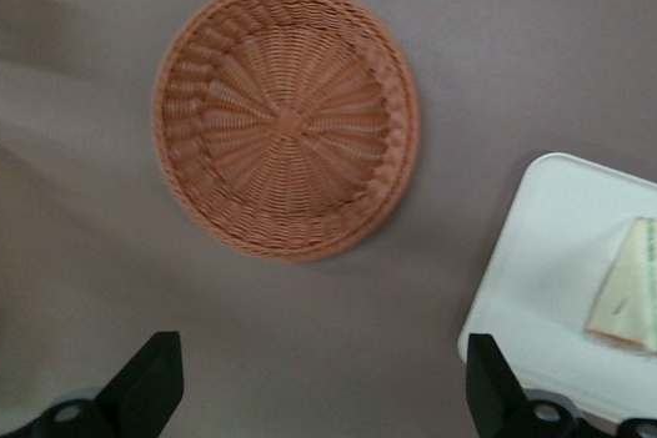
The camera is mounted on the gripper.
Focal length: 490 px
### How far ahead along the tool axis is the round reddish-brown wicker basket at (287,109) from the TCP (cm)?
around 40.1 cm

### need to line up on the round reddish-brown wicker basket at (287,109), how much each way
Measure in cm.
7.2 cm to the left; 7.3 cm up

### my fingertips and the tray at (576,206), less than 72 cm apart?
yes

